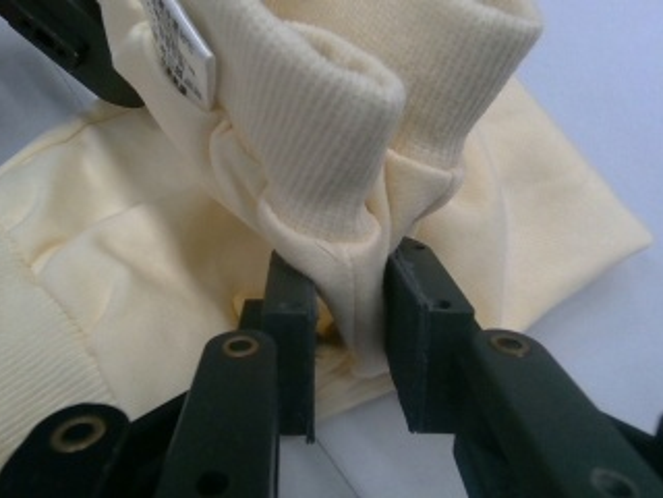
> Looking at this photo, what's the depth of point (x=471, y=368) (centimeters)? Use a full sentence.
From where the picture was taken, point (x=471, y=368) is about 6.9 centimeters away.
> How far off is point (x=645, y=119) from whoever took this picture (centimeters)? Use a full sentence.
Looking through the camera, point (x=645, y=119) is about 20.9 centimeters away.
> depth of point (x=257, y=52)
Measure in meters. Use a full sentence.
The distance between the lens and point (x=257, y=52) is 0.071 meters.
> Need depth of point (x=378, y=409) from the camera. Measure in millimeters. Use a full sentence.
Looking through the camera, point (x=378, y=409) is about 133 millimeters away.
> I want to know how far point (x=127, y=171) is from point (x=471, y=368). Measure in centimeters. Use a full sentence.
A string stretched from point (x=127, y=171) to point (x=471, y=368) would measure 14.2 centimeters.
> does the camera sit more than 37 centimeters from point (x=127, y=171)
No.
